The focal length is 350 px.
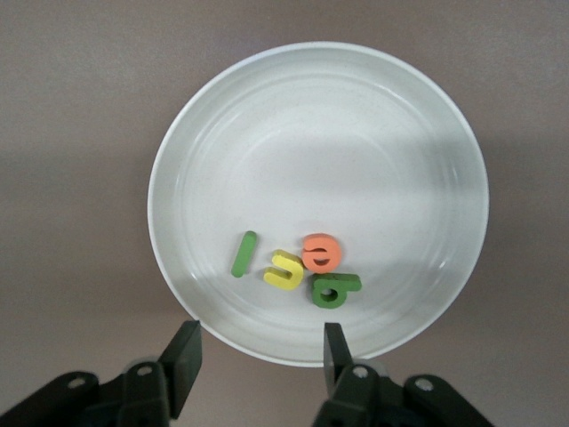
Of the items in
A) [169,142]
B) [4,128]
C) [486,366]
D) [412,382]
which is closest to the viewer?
[412,382]

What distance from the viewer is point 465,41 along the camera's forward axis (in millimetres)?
195

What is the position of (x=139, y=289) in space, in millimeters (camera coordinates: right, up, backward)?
(-106, -54, -246)

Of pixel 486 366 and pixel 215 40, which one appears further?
pixel 486 366

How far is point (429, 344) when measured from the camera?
0.253m

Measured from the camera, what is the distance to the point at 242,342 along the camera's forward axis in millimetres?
229

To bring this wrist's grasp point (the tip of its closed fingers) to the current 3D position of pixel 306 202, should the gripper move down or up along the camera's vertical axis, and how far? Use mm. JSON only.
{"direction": "up", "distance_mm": 68}

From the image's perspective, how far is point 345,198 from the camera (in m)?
0.219

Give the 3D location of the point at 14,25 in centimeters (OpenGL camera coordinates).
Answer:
(-15.8, 11.0, -19.9)

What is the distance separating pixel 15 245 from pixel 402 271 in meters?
0.268

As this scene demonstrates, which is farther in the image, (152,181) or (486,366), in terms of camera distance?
(486,366)

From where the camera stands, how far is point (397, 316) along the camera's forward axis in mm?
230

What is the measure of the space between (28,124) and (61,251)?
86mm

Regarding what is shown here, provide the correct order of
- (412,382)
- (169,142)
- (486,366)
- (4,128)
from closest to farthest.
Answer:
(412,382) → (169,142) → (4,128) → (486,366)

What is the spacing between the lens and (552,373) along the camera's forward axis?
0.257m

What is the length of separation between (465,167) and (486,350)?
0.483ft

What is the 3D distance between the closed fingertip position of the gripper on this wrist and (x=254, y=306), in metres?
0.076

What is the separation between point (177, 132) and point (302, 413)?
23.4cm

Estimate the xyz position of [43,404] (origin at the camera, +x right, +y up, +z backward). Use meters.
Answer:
(-0.068, -0.053, -0.095)

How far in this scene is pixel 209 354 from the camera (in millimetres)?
261

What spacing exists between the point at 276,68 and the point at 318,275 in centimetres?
13.1

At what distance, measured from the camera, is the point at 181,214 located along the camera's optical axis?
214 mm

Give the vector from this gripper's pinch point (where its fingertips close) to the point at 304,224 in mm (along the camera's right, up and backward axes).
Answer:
(22, 53, -60)

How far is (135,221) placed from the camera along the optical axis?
231mm

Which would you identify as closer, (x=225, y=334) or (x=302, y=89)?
(x=302, y=89)

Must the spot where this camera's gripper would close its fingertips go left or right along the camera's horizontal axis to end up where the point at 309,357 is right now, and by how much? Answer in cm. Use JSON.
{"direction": "right", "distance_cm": 2.7}

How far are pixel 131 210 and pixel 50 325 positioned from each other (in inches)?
4.61
